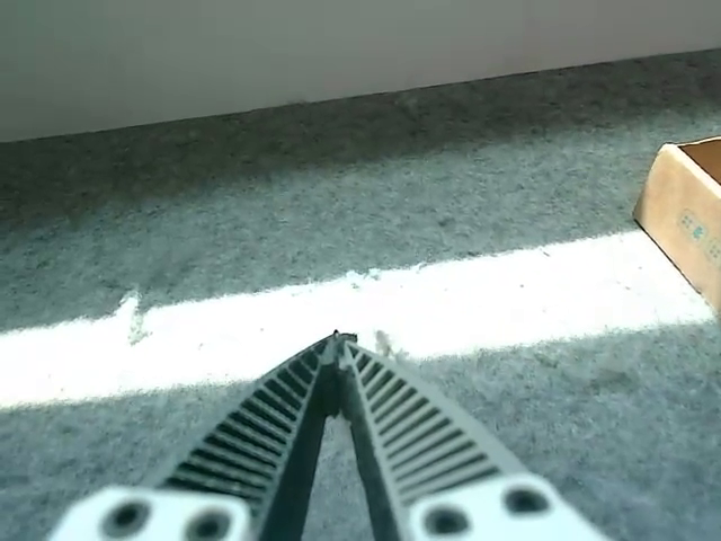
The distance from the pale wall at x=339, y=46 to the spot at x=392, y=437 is 0.37 m.
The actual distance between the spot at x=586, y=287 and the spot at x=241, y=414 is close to 0.23 m.
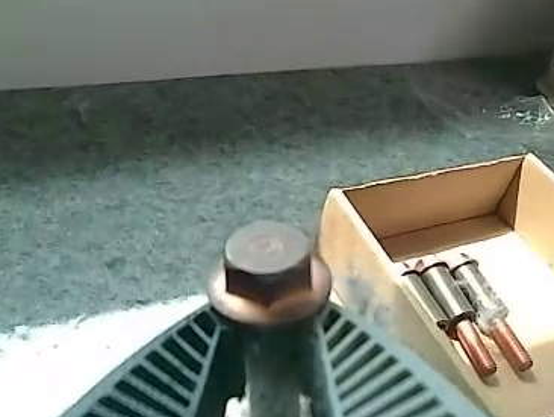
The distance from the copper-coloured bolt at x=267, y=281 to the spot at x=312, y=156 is 0.36 m.
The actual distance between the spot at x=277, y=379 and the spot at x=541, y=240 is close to 0.35 m.
